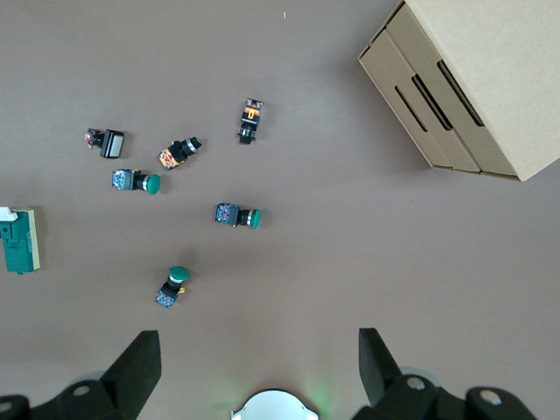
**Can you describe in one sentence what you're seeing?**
I see several small parts, some with green round ends, scattered on a plain grey surface, with a beige box-like unit at the upper right, a teal and white object at the left edge, and dark gripper fingers at the bottom.

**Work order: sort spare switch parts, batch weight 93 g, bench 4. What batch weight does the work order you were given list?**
93 g

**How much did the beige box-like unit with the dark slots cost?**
Can't tell from the photo.

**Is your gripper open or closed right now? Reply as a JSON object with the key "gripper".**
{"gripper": "open"}

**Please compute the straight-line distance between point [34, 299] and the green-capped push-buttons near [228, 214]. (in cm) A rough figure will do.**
Approx. 45 cm

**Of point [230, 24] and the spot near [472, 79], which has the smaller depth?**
The spot near [472, 79]

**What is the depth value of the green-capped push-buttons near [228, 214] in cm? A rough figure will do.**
Approx. 62 cm

